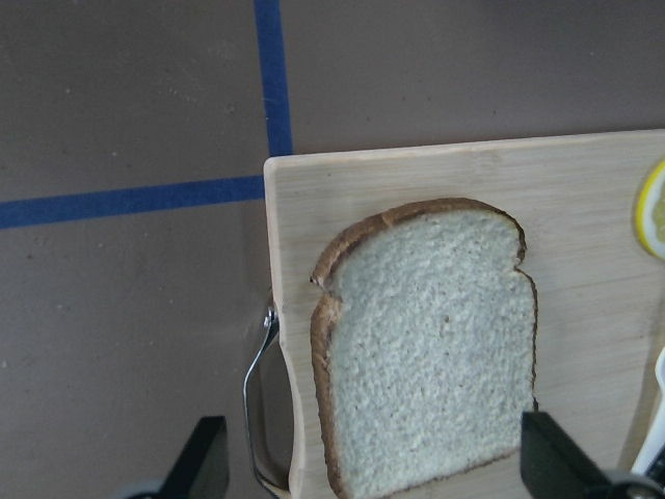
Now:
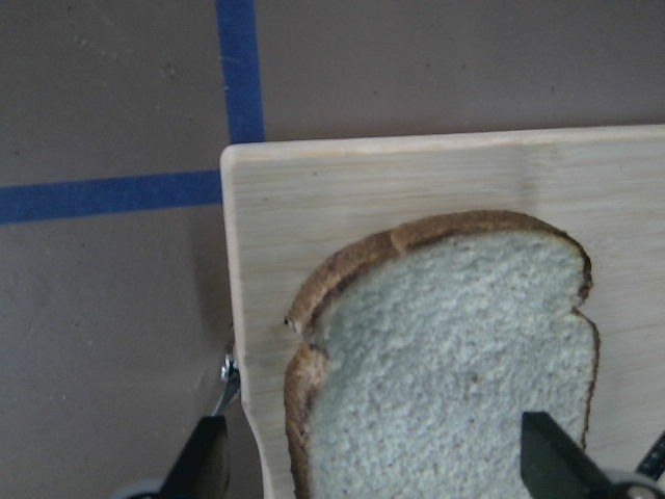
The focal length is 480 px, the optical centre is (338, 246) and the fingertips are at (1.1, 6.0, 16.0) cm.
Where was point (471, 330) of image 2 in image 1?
[441, 282]
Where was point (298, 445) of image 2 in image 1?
[322, 368]
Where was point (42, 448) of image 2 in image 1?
[133, 382]
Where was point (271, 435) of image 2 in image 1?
[301, 367]
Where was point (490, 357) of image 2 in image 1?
[457, 303]
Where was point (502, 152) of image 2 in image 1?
[457, 157]
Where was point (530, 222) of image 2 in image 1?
[478, 204]
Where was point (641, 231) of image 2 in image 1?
[566, 212]
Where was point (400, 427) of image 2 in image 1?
[395, 357]
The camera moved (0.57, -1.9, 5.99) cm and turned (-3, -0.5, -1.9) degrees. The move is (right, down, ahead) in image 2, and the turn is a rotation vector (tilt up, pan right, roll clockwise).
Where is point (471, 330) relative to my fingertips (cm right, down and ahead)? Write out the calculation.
In image 1: (441, 282)
Lens distortion: small
With the camera's turn undone = (441, 282) rotated by (3, 0.5, 1.9) degrees = (444, 260)
Disparity in y = 260 − 330 = -70 px
Pixels from centre = 260 − 246 = 14 px
Depth = (focal length × move down − pixels from centre × move ahead) / disparity = (480 × (-1.9) − 14 × 5.99) / (-70) = (-912 − 83.86) / (-70) = -995.86 / (-70) = 14.2 cm
Right of the camera = (x − centre x) × depth / focal length = (471 − 338) × 14.2 / 480 = 3.9 cm
Down from the camera = (y − centre y) × depth / focal length = (330 − 246) × 14.2 / 480 = 2.5 cm
From the fingertips = (right, down, depth) − fingertips = (3.9, 2.5, 14.2) − (1.1, 6.0, 16.0) = (2.8, -3.5, -1.8) cm
Between the fingers? no
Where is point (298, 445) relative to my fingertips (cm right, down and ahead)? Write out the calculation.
In image 1: (322, 368)
Lens distortion: small
With the camera's turn undone = (322, 368) rotated by (3, 0.5, 1.9) degrees = (323, 341)
Disparity in y = 341 − 445 = -104 px
Pixels from centre = 341 − 246 = 95 px
Depth = (focal length × move down − pixels from centre × move ahead) / disparity = (480 × (-1.9) − 95 × 5.99) / (-104) = (-912 − 569.05) / (-104) = -1481.05 / (-104) = 14.2 cm
Right of the camera = (x − centre x) × depth / focal length = (298 − 338) × 14.2 / 480 = -1.2 cm
Down from the camera = (y − centre y) × depth / focal length = (445 − 246) × 14.2 / 480 = 5.9 cm
From the fingertips = (right, down, depth) − fingertips = (-1.2, 5.9, 14.2) − (1.1, 6.0, 16.0) = (-2.3, -0.1, -1.8) cm
Between the fingers? maybe
